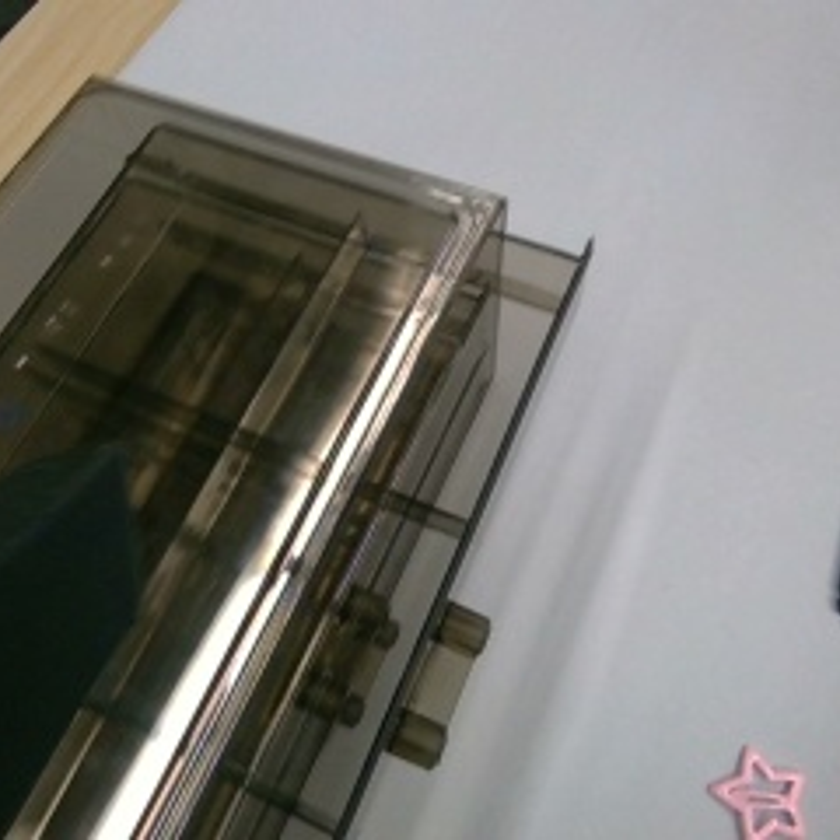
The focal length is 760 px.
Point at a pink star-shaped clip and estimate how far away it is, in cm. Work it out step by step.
Location: (757, 792)
Endpoints: (712, 792), (799, 792)
Size in the image = 799 - 712 = 87 px
True size ≈ 2.7 cm
Distance = focal length × true size / size in the image = 760 × 2.7 / 87 = 23.6 cm
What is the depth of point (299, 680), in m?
0.19
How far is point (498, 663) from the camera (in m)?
0.25
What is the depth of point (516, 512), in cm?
27.3
